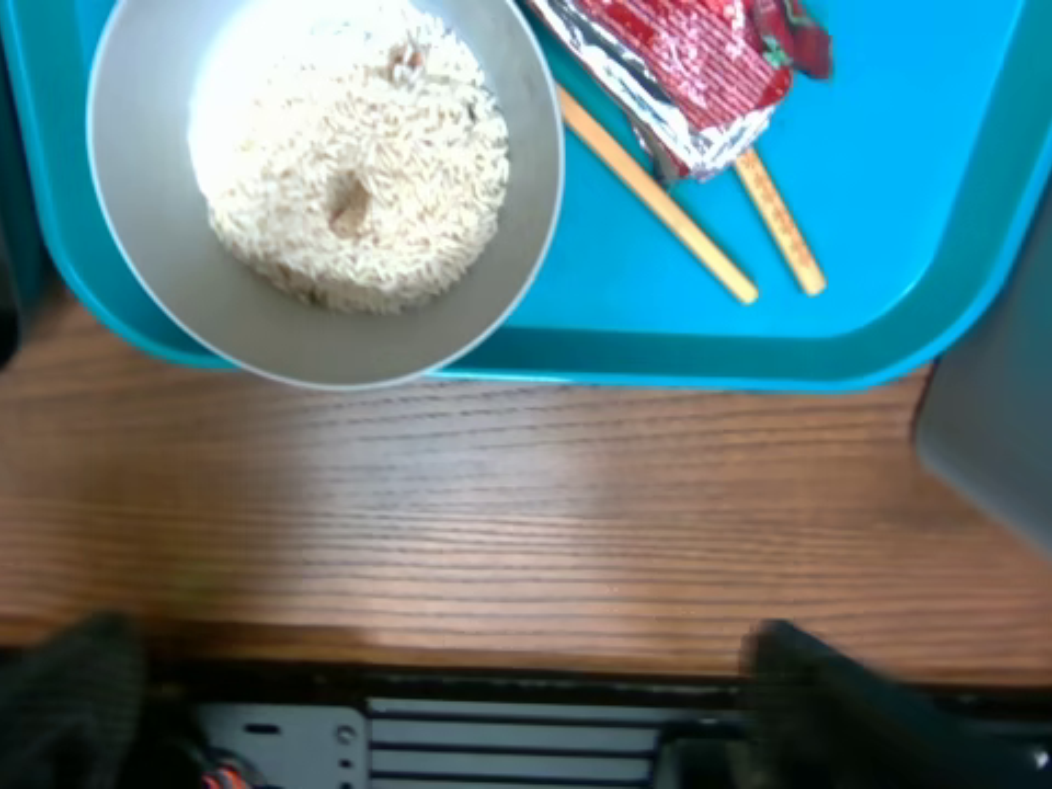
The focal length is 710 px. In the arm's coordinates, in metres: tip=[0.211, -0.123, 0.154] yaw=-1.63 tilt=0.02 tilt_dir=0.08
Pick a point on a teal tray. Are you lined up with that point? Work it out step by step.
Teal tray: at (908, 150)
Going straight down, the gripper lands at: (444, 341)
Error right in the image ≈ 0.142 m
Error up in the image ≈ 0.050 m
Image right, in the arm's axes = (cos(yaw), sin(yaw)) = (cos(-1.63), sin(-1.63)) = (-0.059, -0.998)
Image up, in the arm's axes = (-sin(yaw), cos(yaw)) = (0.998, -0.059)
Move = error right × image right + error up × image up = 0.142 × (-0.059, -0.998) + 0.050 × (0.998, -0.059) = (0.042, -0.145) m
Target = tip + move = (0.211, -0.123) + (0.042, -0.145) = (0.253, -0.268) m
Length of the move = √(0.042² + (-0.145)²) = 0.151 m
Lined up (within 0.02 m)? 0.151 ≥ 0.02, so no
